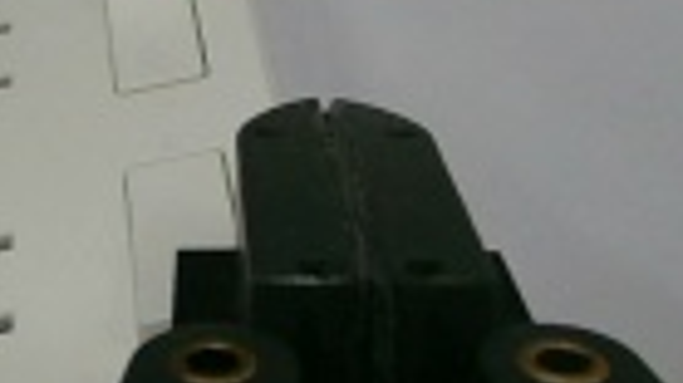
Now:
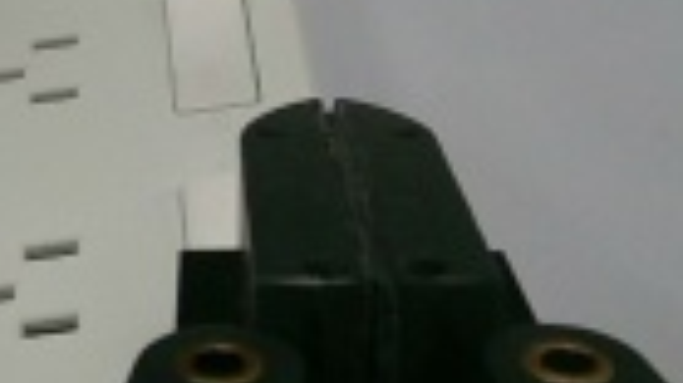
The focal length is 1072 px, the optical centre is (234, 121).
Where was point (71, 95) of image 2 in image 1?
[4, 84]
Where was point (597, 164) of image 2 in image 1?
[577, 124]
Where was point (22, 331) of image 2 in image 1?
out of view
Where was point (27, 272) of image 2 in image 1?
out of view
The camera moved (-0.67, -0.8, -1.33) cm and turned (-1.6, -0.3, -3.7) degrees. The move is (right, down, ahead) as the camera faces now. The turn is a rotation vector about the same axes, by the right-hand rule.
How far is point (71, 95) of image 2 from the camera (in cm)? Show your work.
In image 1: (4, 84)
Lens distortion: small
Without the rotation = (4, 84) rotated by (1.6, 0.3, 3.7) degrees = (13, 39)
Shift in x = 13 - 71 = -58 px
Pixels from centre = 13 - 234 = -221 px
Depth = (focal length * move right - pixels from centre * move ahead) / shift = (1072 * (-0.67) - (-221) * (-1.33)) / (-58) = (-718.24 - 293.93) / (-58) = -1012.17 / (-58) = 17.5 cm
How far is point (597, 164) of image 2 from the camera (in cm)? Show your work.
In image 1: (577, 124)
Lens distortion: small
Without the rotation = (577, 124) rotated by (1.6, 0.3, 3.7) degrees = (583, 116)
Shift in y = 116 - 164 = -48 px
Pixels from centre = 116 - 121 = -5 px
Depth = (focal length * move down - pixels from centre * move ahead) / shift = (1072 * (-0.8) - (-5) * (-1.33)) / (-48) = (-857.6 - 6.65) / (-48) = -864.25 / (-48) = 18.0 cm
